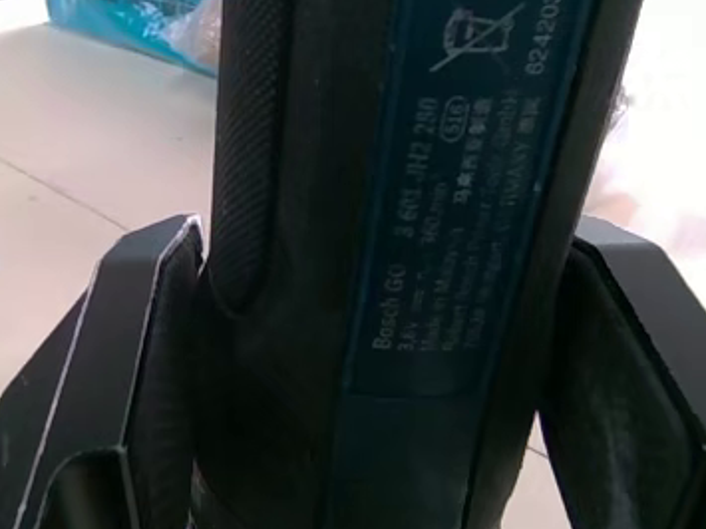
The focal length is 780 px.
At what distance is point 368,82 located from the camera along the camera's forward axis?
0.198 feet

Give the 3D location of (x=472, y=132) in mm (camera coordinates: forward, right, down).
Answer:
(63, 9, -11)

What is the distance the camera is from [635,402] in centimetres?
6.8

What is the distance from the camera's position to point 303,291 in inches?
2.77

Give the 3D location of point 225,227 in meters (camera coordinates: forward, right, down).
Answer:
(0.073, -0.012, -0.003)

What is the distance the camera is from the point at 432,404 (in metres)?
0.076

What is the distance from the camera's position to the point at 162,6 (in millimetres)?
539

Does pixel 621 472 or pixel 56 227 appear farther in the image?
pixel 56 227

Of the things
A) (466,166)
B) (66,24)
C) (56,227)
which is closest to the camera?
(466,166)

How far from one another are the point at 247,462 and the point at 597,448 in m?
0.034

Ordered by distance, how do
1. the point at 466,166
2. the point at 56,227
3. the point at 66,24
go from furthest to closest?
the point at 66,24 → the point at 56,227 → the point at 466,166

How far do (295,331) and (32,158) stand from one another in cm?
40.0

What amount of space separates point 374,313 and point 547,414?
0.088ft

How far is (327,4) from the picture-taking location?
0.060 meters

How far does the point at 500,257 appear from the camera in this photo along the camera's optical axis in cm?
6.9

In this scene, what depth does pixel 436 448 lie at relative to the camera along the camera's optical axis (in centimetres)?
7.9

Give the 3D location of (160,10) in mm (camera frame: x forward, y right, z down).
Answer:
(541, -140, -184)

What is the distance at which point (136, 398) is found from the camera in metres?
0.061

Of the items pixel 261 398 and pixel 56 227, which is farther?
pixel 56 227

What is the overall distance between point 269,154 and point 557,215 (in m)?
0.025

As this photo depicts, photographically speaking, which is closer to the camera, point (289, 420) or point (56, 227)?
point (289, 420)

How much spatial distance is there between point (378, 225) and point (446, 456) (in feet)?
0.090
